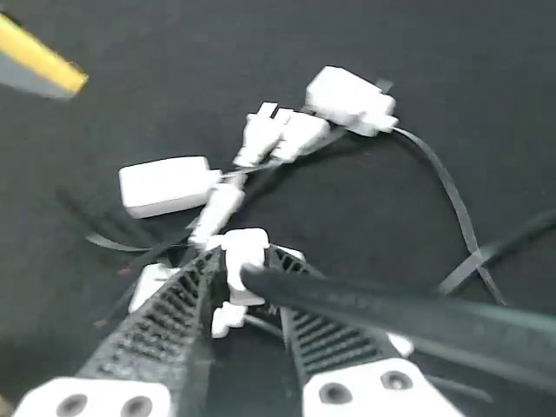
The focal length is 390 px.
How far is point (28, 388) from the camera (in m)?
0.212
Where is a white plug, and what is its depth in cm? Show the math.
Pixel: (340, 97)
Opposite edges: (310, 82), (396, 123)
Apparent size = √((396 − 310)² + (123 − 82)²) = 95 px
Real size ≈ 6.5 cm
Depth = focal length × real size / apparent size = 390 × 6.5 / 95 = 26.7 cm
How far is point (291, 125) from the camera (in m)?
0.272
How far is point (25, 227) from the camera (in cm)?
25.6
